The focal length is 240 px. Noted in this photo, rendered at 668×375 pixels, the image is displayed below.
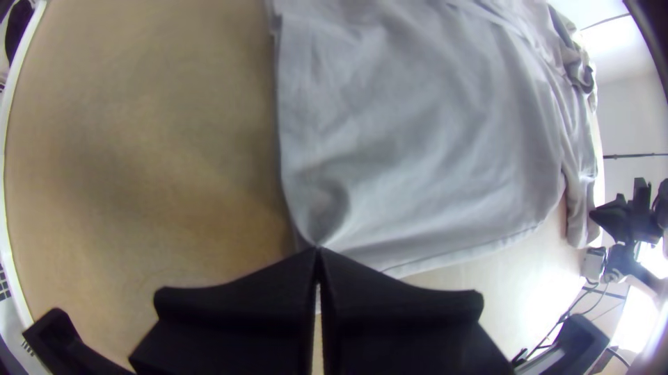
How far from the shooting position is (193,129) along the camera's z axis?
0.382 ft

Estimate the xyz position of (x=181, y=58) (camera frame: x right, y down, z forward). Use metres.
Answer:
(-0.082, -0.082, 0.113)

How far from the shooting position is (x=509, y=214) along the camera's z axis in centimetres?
16.5

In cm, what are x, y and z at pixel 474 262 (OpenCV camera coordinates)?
(12.9, 5.7, 15.9)

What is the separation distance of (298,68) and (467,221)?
0.521 ft

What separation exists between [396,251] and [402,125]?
8.0cm

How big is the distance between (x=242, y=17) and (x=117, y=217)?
0.486 feet

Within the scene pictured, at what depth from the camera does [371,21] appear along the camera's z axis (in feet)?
0.432

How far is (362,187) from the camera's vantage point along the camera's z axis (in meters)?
0.132

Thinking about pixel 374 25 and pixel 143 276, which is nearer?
pixel 143 276

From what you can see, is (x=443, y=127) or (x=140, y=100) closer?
(x=140, y=100)

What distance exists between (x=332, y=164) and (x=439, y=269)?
111mm

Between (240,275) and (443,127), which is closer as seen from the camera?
(240,275)

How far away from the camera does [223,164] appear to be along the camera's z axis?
4.74 inches

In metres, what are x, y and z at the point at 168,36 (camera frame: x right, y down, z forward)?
(-0.098, -0.102, 0.110)

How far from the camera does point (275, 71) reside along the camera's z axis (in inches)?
4.90

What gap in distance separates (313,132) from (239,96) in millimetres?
47

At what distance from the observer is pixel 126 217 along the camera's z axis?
108 millimetres

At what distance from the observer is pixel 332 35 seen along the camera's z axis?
0.127 metres

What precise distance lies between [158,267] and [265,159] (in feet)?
0.296

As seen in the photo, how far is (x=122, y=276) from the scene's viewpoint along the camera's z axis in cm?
10.7
